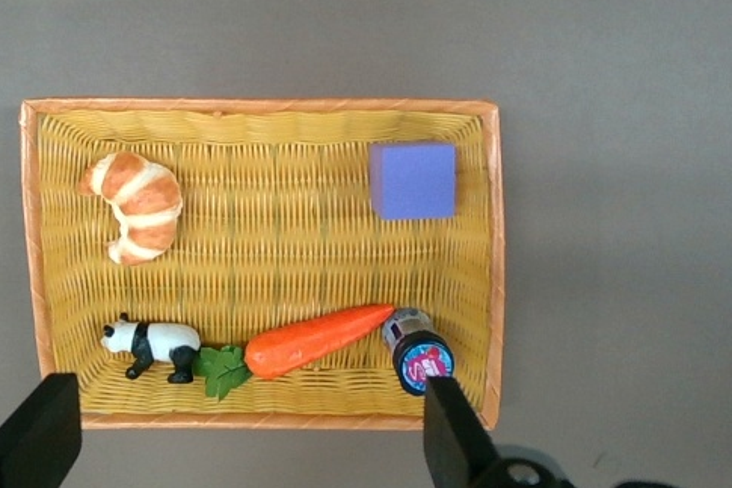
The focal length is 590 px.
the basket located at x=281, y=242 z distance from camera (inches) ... 21.6
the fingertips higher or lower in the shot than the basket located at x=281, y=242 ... lower
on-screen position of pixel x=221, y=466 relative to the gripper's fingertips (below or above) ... below
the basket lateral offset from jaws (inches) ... 0.1 right
